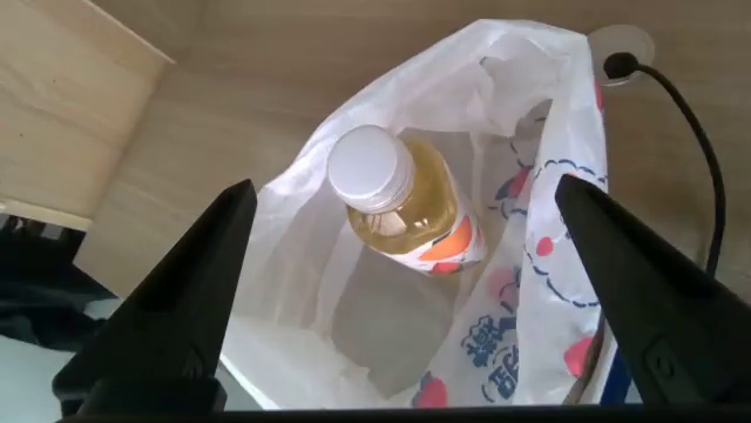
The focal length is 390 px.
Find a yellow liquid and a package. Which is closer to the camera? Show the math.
Yellow liquid: at (394, 230), depth: about 18.9 cm
Package: at (358, 333), depth: about 32.0 cm
Comparison: 18.9 < 32.0
Answer: yellow liquid
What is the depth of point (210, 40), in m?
0.573
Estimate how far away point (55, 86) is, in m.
0.482
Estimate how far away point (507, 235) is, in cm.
28.9
